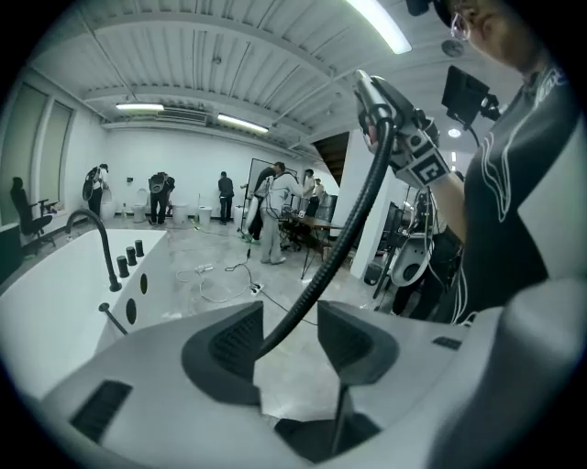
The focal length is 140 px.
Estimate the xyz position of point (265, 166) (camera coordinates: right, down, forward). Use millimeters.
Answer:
(-533, -1404, 2688)

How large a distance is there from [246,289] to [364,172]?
251.9cm

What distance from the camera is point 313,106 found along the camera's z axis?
200.3 centimetres

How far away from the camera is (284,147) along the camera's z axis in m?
3.901

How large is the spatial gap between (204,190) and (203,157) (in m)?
0.920

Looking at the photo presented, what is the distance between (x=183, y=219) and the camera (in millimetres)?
2752

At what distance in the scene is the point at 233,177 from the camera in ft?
11.871

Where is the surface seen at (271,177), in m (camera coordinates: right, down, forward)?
(-0.248, -0.697, 1.629)

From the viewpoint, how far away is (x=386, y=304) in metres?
1.341

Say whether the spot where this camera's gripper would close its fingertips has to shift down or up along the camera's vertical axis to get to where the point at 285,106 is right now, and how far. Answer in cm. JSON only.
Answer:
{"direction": "up", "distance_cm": 252.4}

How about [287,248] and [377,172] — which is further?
[287,248]

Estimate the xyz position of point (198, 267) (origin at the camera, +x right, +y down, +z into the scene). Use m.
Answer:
(-1.054, 0.395, 1.382)

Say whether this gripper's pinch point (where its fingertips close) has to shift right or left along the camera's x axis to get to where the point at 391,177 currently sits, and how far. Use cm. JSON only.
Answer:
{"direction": "right", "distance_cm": 134.5}

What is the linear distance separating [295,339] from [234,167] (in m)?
4.121

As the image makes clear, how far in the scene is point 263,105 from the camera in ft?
7.039

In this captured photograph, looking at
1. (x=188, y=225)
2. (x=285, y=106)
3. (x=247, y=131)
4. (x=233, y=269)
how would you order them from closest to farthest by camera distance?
(x=233, y=269) → (x=285, y=106) → (x=188, y=225) → (x=247, y=131)

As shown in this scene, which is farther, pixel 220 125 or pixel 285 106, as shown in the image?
pixel 220 125

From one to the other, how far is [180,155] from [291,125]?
2876 mm

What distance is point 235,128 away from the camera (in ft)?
10.419

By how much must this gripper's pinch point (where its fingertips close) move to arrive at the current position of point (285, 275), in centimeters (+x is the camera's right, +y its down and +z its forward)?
(-7.5, 46.2, 154.1)

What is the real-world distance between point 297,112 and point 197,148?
2.666 m

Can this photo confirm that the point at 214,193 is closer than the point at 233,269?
No

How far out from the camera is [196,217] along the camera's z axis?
319.1 cm

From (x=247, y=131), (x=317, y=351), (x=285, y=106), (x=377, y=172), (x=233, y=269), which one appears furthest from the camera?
(x=247, y=131)

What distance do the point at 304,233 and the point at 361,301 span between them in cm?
168.5

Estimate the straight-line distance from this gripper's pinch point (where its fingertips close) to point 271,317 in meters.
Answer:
1.089

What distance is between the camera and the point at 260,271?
1623 mm
